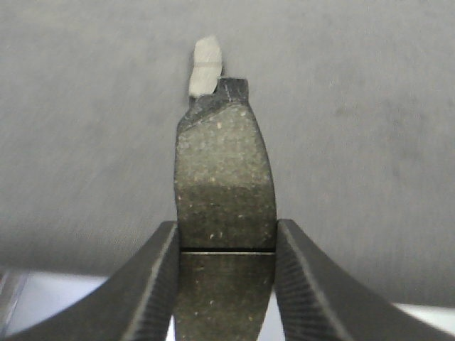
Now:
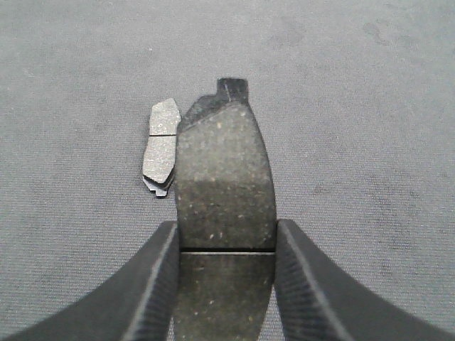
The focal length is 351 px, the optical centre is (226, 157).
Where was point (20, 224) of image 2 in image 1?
[88, 130]
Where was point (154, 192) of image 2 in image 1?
hidden
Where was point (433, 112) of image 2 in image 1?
[444, 54]
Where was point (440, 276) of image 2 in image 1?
[444, 179]
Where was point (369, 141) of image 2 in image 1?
[386, 75]
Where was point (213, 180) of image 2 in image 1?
moved
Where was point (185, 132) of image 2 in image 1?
moved
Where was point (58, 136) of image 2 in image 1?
[115, 65]
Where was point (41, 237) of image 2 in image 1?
[106, 139]
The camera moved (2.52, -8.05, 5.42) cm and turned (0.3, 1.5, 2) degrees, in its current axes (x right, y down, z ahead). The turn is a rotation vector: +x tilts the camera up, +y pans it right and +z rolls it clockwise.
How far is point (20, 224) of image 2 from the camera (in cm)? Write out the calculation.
Same point in image 1: (88, 130)
Lens distortion: small
Without the rotation = (88, 130) rotated by (-0.3, -1.5, -2) degrees = (76, 137)
Parallax in y = 137 - 224 = -87 px
Pixels from centre = 137 - 157 = -20 px
Depth = (focal length × move down - pixels from centre × move ahead) / parallax = (351 × (-8.05) - (-20) × 5.42) / (-87) = (-2825.55 - (-108.4)) / (-87) = -2717.15 / (-87) = 31.2 cm
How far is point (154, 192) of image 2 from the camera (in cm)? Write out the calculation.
Same point in image 1: hidden, so can't triangulate
Depth by eye ≈ 32.3 cm
